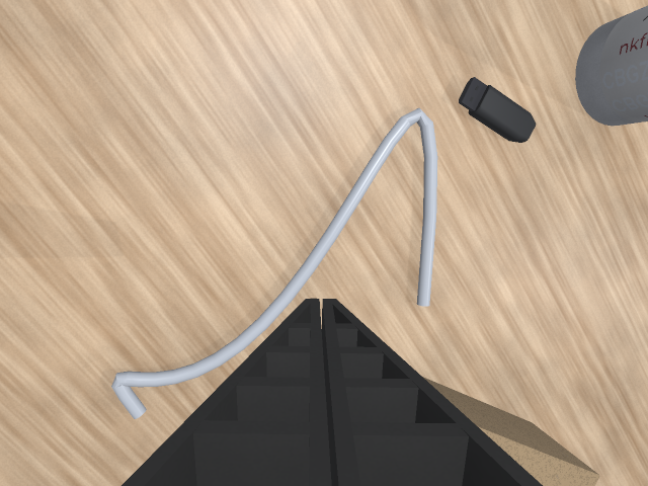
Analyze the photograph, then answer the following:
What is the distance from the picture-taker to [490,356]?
0.783 ft

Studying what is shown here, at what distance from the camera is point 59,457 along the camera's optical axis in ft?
0.61

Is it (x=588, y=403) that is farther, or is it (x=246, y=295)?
(x=588, y=403)

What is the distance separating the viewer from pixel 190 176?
0.18 meters

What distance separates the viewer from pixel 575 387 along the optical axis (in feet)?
0.85

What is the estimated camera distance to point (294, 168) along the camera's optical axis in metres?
0.19

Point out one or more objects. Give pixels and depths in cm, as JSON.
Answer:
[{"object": "plug", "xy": [497, 111], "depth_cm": 20.5}]

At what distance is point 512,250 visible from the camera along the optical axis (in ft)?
0.76

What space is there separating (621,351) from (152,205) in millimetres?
293

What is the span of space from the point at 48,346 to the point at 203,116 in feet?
0.41

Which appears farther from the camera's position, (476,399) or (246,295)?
(476,399)

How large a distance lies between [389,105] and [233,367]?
6.01 inches

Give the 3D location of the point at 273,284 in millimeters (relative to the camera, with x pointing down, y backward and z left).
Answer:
(20, -200, 25)

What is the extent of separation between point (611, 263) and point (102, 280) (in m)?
0.28

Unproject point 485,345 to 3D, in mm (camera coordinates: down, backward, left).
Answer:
(60, -236, -94)

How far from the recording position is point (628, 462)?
27.9 cm

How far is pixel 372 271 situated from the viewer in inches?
8.35
